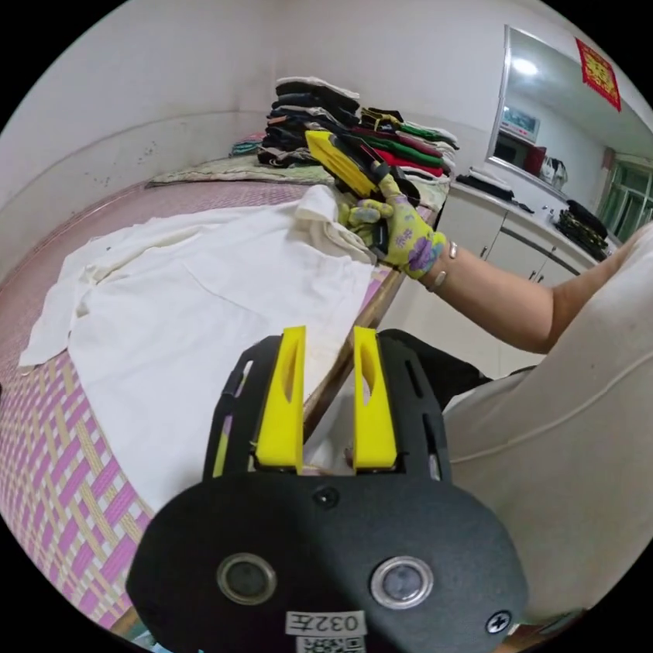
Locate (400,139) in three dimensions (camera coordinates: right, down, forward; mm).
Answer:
(276, -719, 622)

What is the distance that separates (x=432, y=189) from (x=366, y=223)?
76.3 centimetres

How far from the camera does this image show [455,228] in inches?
55.94

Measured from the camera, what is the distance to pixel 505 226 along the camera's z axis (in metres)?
1.170

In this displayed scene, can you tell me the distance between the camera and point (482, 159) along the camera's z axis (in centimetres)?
126.8

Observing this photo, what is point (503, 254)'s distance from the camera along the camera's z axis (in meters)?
1.301

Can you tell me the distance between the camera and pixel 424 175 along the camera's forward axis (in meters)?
0.743

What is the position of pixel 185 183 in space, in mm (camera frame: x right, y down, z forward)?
(-886, -881, 1022)

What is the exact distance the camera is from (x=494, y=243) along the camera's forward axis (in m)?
1.302

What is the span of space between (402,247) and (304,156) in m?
0.950

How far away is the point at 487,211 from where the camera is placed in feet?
3.890

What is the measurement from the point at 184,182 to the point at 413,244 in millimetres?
1567

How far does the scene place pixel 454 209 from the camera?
1.332 metres

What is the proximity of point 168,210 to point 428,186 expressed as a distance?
1.050m

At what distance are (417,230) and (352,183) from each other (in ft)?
0.418

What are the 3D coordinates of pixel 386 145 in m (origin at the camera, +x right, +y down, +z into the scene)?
(0.220, -0.696, 0.644)

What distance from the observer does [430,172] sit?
751mm
